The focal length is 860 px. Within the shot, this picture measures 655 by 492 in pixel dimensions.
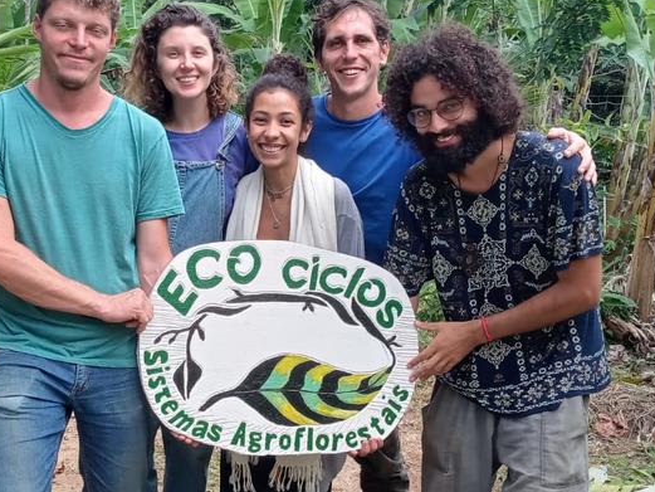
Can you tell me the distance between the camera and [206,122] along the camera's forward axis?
2485 mm

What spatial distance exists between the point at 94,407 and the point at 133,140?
2.09ft

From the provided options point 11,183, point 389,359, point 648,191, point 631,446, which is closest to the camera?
point 11,183

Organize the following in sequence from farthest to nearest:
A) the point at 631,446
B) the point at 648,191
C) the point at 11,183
the point at 648,191, the point at 631,446, the point at 11,183

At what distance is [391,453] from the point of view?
8.20ft

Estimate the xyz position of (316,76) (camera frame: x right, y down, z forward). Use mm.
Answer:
(-96, -1277, 6570)

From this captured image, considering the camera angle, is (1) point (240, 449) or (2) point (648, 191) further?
(2) point (648, 191)

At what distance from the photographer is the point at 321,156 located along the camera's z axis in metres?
2.45

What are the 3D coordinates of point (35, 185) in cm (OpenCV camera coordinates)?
(-66, -14, 189)

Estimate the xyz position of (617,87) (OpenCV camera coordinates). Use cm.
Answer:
(387, -212, 1209)

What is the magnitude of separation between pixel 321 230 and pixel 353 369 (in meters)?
0.36

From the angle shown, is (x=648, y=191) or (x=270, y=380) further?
(x=648, y=191)

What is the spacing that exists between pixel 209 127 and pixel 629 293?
11.5ft

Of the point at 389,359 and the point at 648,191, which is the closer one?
the point at 389,359

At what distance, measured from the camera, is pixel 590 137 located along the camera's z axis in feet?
20.4

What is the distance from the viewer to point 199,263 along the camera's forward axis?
6.92 ft

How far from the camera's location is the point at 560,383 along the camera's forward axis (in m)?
2.07

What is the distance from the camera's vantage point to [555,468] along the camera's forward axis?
204cm

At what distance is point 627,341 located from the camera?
5162mm

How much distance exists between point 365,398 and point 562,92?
5.80 metres

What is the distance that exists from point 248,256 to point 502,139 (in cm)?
67

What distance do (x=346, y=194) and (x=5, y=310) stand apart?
925mm

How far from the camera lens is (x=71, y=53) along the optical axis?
6.18 feet
